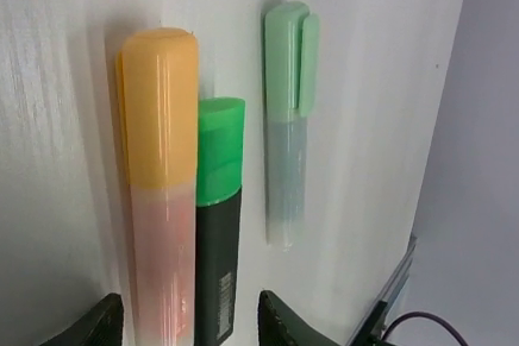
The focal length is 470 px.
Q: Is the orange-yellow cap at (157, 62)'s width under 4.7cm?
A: yes
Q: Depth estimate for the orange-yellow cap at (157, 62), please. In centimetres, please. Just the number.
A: 12.0
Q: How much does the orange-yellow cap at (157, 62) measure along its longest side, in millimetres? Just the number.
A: 42
